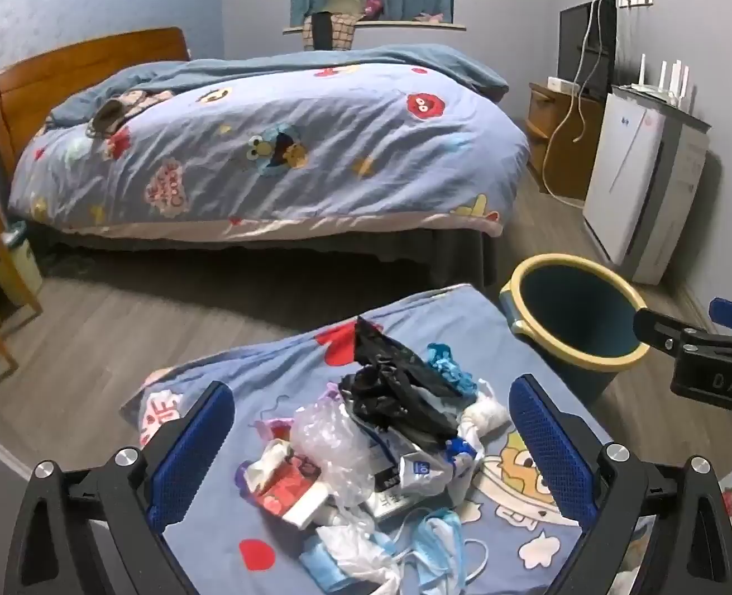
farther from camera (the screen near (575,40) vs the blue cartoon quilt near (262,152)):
The screen.
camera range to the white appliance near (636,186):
75 cm.
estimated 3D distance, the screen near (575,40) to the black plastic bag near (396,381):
190 cm.
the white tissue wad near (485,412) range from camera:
33 cm.
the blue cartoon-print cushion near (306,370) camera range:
42 cm.
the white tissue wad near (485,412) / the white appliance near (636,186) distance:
91 cm.
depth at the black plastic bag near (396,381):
26 cm.
